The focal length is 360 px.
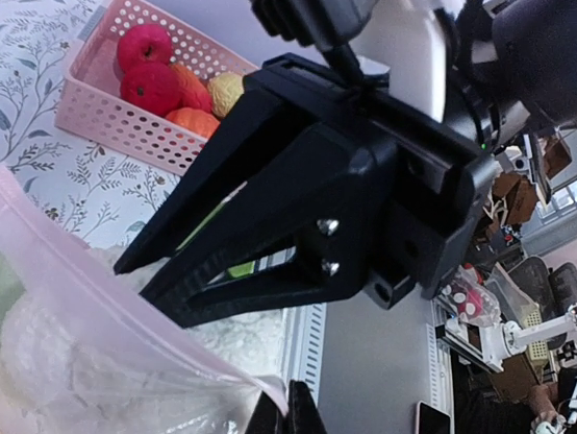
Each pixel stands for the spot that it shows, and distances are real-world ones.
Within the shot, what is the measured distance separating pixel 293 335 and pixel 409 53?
1.332ft

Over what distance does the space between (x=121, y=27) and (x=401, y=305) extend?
0.694 m

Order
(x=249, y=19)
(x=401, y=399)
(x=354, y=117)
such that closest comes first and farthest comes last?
1. (x=354, y=117)
2. (x=401, y=399)
3. (x=249, y=19)

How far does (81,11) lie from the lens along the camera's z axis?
41.7cm

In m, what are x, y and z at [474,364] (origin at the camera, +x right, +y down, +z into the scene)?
(0.522, 0.413, 0.847)

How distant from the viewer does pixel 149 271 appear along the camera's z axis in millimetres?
102

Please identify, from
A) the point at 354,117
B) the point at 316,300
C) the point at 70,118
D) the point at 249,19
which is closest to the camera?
the point at 354,117

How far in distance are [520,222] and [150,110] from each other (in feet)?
15.694

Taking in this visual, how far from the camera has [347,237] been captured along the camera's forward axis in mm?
107

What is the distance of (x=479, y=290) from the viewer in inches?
29.45

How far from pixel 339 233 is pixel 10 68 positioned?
436 mm

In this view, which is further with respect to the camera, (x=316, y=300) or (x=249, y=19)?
(x=249, y=19)

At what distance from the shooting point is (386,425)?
1.601ft

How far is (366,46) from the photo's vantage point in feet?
0.329

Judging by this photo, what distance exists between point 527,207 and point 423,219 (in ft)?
15.563

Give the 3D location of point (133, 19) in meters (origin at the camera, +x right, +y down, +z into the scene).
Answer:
(-0.217, -0.277, 0.414)

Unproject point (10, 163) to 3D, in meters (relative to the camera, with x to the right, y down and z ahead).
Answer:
(-0.275, -0.053, 0.276)

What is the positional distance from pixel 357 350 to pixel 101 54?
1.893 ft

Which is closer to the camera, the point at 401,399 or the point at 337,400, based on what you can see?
the point at 337,400

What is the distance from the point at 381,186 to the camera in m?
0.097

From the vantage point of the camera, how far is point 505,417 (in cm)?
78.2

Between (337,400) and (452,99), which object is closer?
(452,99)

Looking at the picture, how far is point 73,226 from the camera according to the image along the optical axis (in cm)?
30.5
